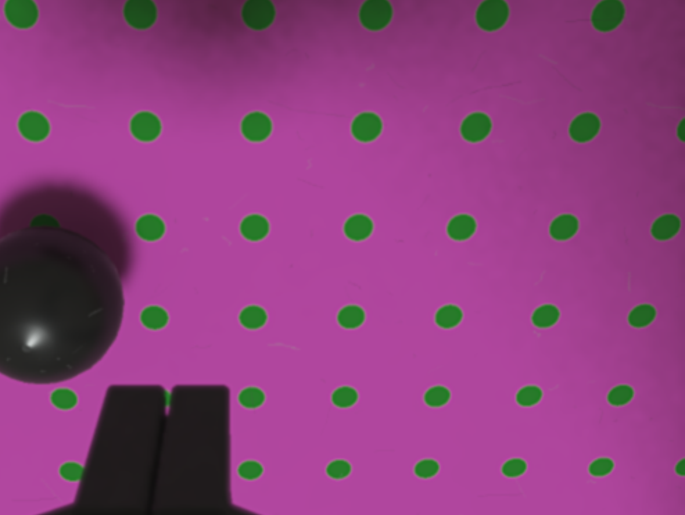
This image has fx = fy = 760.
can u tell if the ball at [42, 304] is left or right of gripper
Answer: left
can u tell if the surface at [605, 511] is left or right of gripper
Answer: right
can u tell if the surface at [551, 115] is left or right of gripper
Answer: right
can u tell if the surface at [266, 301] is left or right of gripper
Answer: right
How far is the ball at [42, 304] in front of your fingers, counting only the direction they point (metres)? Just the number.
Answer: 0.075
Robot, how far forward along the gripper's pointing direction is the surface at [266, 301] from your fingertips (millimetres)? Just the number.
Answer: 117
